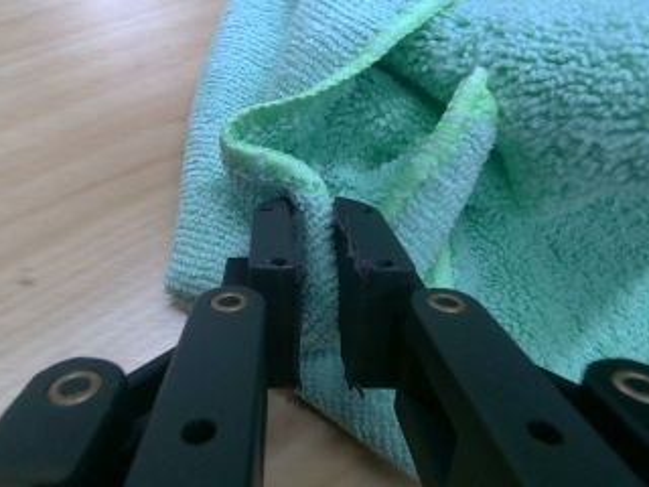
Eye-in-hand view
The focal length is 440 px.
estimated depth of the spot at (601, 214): 11 centimeters
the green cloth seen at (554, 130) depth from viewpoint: 10 centimeters
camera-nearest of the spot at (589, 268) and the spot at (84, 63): The spot at (589, 268)
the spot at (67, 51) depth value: 14 centimeters
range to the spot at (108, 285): 11 centimeters
